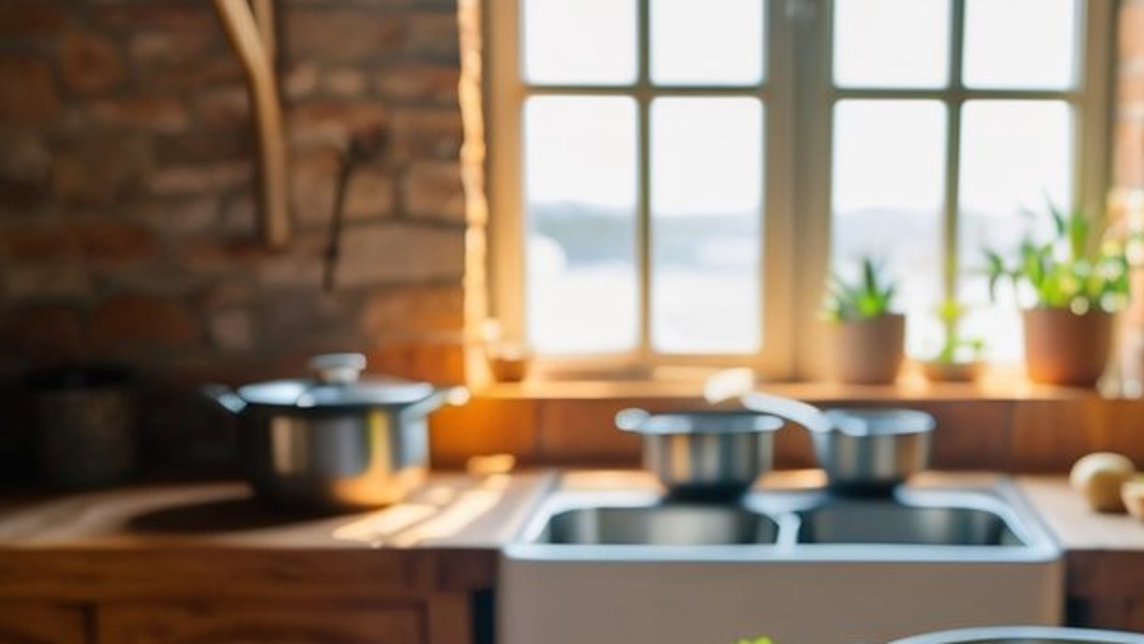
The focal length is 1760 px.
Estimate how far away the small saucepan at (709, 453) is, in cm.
320.3
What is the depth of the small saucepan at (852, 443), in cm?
328.5
